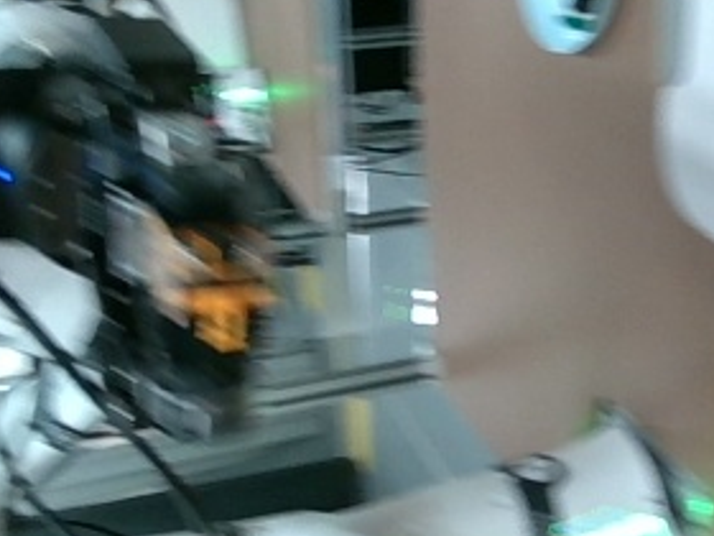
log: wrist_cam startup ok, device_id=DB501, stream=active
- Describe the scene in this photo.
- The photo is heavily blurred by motion and shows an indoor space with a plain tan wall or panel on the right. On the left is a jumble of dark and pale equipment with an orange part and a glowing green light. Pale, rounded pieces and dark cables appear near the edges, with a greyish, shiny surface in the middle.
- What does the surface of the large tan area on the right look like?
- It looks plain and mostly even in colour, with no clear pattern.
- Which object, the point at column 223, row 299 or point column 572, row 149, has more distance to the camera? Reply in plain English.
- When the point at column 223, row 299 and point column 572, row 149 are compared by camera distance, the farther is point column 572, row 149.
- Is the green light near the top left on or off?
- On
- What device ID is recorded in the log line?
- DB501
